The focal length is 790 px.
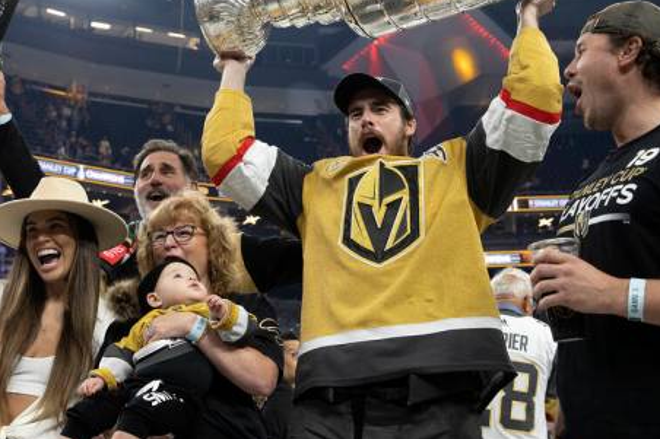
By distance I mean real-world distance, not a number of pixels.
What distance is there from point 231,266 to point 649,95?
4.68 feet

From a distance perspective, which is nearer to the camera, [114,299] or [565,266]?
[565,266]

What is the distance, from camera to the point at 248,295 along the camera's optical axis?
2.70 meters

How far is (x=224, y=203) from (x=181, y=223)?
978 inches

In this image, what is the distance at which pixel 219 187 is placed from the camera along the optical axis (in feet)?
8.14

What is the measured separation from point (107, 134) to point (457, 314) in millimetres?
27360

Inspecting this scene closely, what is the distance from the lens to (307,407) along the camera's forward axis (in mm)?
2118

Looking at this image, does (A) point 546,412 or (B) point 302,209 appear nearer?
(B) point 302,209

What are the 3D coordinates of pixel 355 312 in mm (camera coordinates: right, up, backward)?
(67, -245, -2106)

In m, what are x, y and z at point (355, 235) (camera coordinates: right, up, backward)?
(0.07, -0.04, -2.24)

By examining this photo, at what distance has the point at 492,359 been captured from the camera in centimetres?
205

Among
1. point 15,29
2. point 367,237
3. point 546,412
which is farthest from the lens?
point 15,29

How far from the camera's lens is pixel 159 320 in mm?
2331

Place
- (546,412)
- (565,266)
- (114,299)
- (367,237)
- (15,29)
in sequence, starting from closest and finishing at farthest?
(565,266)
(367,237)
(114,299)
(546,412)
(15,29)

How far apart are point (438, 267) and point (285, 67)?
93.3 ft

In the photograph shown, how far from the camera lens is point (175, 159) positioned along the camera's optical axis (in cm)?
378

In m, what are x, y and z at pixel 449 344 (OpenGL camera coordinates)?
(0.30, -0.32, -2.03)

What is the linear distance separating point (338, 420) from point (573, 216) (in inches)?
32.8

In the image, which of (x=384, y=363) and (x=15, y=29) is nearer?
(x=384, y=363)

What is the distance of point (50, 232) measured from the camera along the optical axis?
2815 millimetres

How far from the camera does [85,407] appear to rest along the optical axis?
2307mm

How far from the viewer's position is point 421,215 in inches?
86.3

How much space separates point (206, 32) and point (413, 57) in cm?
2103
